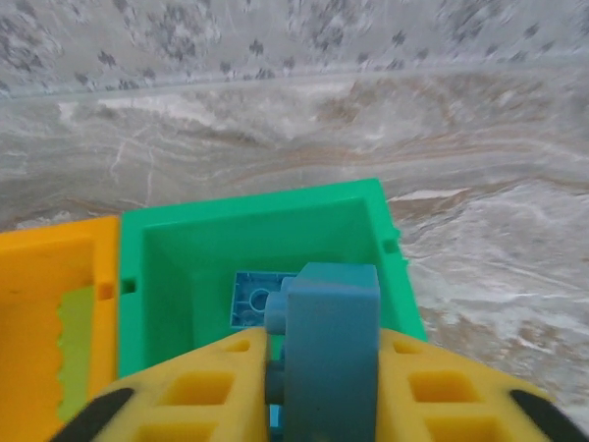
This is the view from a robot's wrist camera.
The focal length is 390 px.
**Which way would a fan aimed from the lime green lego at (x=75, y=354) at the light blue lego at (x=330, y=334) push the air, left or right as seen by the camera?**
right

**Turning the picture 90 degrees anticlockwise into portrait, which half would hold the lime green lego at (x=75, y=354), the bottom or top?**
bottom

**A robot reported the light blue lego at (x=330, y=334) as the less distant object compared with the lime green lego at (x=75, y=354). Was that report accurate?**
yes

